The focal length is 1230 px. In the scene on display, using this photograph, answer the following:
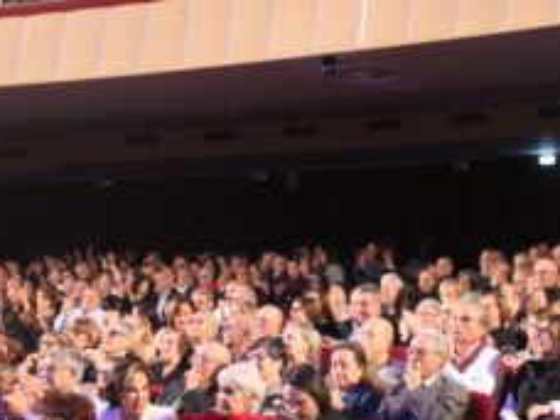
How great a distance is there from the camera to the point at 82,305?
22.8 ft

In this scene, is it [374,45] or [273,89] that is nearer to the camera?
[374,45]

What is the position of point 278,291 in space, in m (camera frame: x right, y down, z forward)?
(-0.01, 0.49, 7.48)

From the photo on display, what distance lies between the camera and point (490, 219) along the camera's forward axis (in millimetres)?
10338

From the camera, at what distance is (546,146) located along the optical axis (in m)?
10.1

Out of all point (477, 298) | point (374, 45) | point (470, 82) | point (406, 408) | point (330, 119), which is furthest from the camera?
point (330, 119)

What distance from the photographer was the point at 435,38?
7.15m

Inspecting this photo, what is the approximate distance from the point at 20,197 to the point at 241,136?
253 centimetres

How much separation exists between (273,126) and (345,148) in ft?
2.28

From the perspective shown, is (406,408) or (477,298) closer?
(406,408)

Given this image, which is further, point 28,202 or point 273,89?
point 28,202

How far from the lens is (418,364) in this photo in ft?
11.9

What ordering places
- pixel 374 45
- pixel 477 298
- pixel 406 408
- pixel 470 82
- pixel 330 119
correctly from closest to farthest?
pixel 406 408 → pixel 477 298 → pixel 374 45 → pixel 470 82 → pixel 330 119

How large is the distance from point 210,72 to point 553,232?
3.54m

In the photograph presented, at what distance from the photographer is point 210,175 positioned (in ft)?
37.0

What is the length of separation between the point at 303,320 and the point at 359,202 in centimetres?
596

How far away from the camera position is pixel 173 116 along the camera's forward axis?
403 inches

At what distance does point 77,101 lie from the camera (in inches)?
369

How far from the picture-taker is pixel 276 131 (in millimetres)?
10701

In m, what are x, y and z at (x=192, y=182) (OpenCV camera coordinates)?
(-0.81, -0.25, 11.34)

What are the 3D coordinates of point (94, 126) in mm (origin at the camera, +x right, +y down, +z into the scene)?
(-1650, -742, 10900)

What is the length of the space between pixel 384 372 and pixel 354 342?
259mm

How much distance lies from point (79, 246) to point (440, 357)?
8.40m
